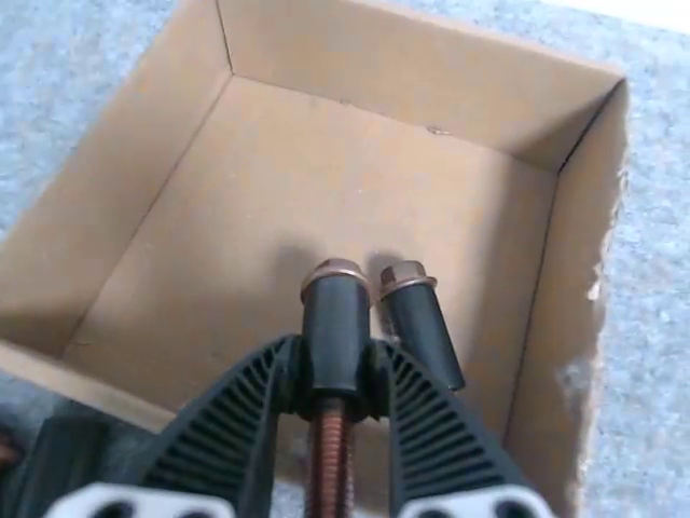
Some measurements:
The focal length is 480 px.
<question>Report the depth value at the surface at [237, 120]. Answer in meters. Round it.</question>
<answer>approximately 0.21 m</answer>
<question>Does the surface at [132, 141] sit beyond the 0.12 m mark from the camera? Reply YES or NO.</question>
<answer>YES</answer>
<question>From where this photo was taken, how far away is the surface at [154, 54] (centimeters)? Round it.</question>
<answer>approximately 16 cm</answer>
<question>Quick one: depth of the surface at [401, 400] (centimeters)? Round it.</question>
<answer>approximately 10 cm</answer>
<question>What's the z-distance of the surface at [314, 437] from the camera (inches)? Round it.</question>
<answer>approximately 4 in</answer>
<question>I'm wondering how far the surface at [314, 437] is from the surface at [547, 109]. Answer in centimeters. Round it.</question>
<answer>approximately 14 cm</answer>
